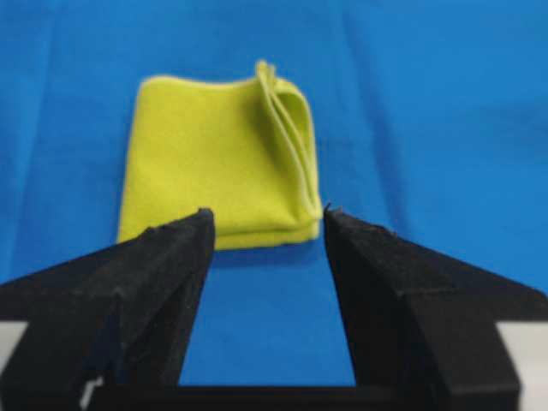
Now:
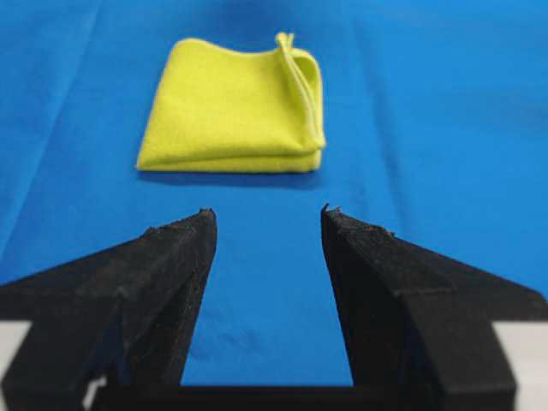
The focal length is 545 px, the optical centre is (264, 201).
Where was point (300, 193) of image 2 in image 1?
[299, 269]
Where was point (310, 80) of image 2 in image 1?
[299, 124]
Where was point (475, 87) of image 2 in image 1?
[488, 103]
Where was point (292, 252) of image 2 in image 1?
[295, 349]
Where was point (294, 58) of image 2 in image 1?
[279, 95]
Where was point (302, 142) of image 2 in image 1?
[296, 213]
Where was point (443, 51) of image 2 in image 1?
[449, 53]
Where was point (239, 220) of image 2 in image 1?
[234, 312]
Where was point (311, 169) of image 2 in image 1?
[309, 240]
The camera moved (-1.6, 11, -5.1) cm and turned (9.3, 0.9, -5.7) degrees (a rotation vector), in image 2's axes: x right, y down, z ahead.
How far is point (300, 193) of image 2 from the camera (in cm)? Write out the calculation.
Match in image 1: (299, 269)
Lens distortion: small
Corrected for the turn = (299, 269) rotated by (-9.3, -0.9, 5.7) degrees = (280, 364)
Shift in y = 364 - 193 = 171 px
Pixels from centre = 364 - 201 = 163 px
Depth = (focal length × move down - pixels from centre × move ahead) / shift = (545 × 11 - 163 × (-5.1)) / 171 = (5995 - (-831.3)) / 171 = 6826.3 / 171 = 39.9 cm
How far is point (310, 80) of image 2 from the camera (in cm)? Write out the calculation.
Match in image 1: (299, 124)
Lens distortion: small
Corrected for the turn = (299, 124) rotated by (-9.3, -0.9, 5.7) degrees = (293, 216)
Shift in y = 216 - 80 = 136 px
Pixels from centre = 216 - 201 = 15 px
Depth = (focal length × move down - pixels from centre × move ahead) / shift = (545 × 11 - 15 × (-5.1)) / 136 = (5995 - (-76.5)) / 136 = 6071.5 / 136 = 44.6 cm
